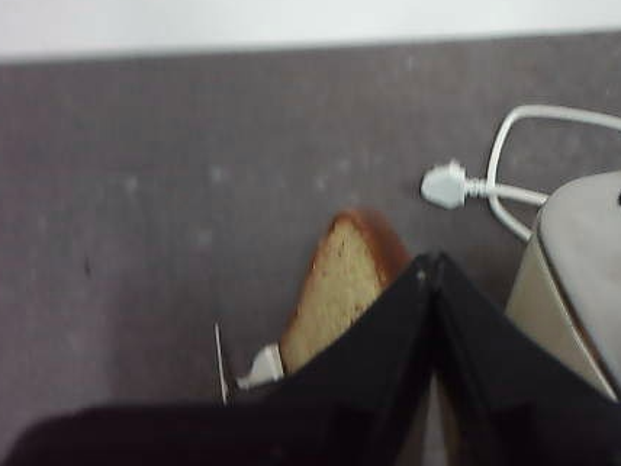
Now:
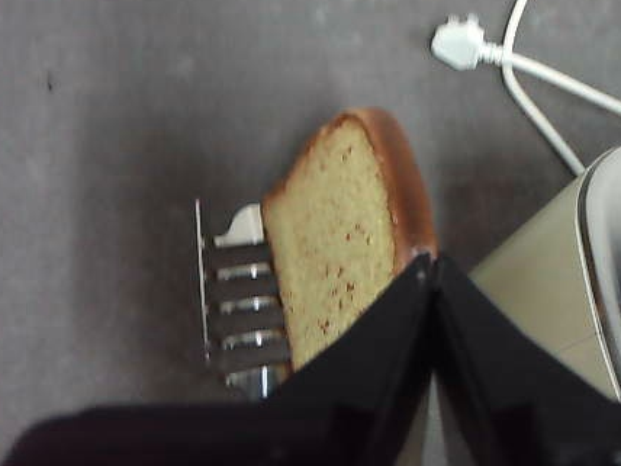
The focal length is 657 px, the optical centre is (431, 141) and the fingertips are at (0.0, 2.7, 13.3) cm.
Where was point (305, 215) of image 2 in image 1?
[315, 327]
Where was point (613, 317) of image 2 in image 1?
[591, 327]
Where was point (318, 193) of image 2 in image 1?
[323, 300]
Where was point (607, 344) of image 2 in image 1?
[593, 355]
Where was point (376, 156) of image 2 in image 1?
[363, 235]
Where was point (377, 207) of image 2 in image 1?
[370, 278]
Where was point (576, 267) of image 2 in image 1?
[548, 292]
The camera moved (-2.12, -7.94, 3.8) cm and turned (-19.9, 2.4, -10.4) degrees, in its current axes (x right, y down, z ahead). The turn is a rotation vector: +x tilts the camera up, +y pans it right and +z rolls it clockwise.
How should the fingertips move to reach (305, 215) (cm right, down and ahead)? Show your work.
In image 1: (315, 327)
Lens distortion: small
Without the rotation = (315, 327) rotated by (19.9, -2.4, 10.4) degrees = (280, 70)
Parallax in y = 70 - 215 = -145 px
Pixels from centre = 70 - 141 = -71 px
Depth = (focal length × move down - pixels from centre × move ahead) / parallax = (657 × (-7.94) - (-71) × 3.8) / (-145) = (-5216.58 - (-269.8)) / (-145) = -4946.78 / (-145) = 34.1 cm
Right of the camera = (x - centre x) × depth / focal length = (305 - 431) × 34.1 / 657 = -6.5 cm
Down from the camera = (y - centre y) × depth / focal length = (215 - 141) × 34.1 / 657 = 3.8 cm
From the fingertips = (right, down, depth) - fingertips = (-6.5, 3.8, 34.1) - (0.0, 2.7, 13.3) = (-6.5, 1.1, 20.8) cm
Between the fingers? no
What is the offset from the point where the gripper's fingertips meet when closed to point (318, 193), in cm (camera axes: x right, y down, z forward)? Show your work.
In image 1: (323, 300)
Lens distortion: small
Without the rotation = (323, 300) rotated by (19.9, -2.4, 10.4) degrees = (290, 46)
Parallax in y = 46 - 193 = -147 px
Pixels from centre = 46 - 141 = -95 px
Depth = (focal length × move down - pixels from centre × move ahead) / parallax = (657 × (-7.94) - (-95) × 3.8) / (-147) = (-5216.58 - (-361)) / (-147) = -4855.58 / (-147) = 33.0 cm
Right of the camera = (x - centre x) × depth / focal length = (318 - 431) × 33.0 / 657 = -5.7 cm
Down from the camera = (y - centre y) × depth / focal length = (193 - 141) × 33.0 / 657 = 2.6 cm
From the fingertips = (right, down, depth) - fingertips = (-5.7, 2.6, 33.0) - (0.0, 2.7, 13.3) = (-5.7, -0.1, 19.7) cm
Between the fingers? no
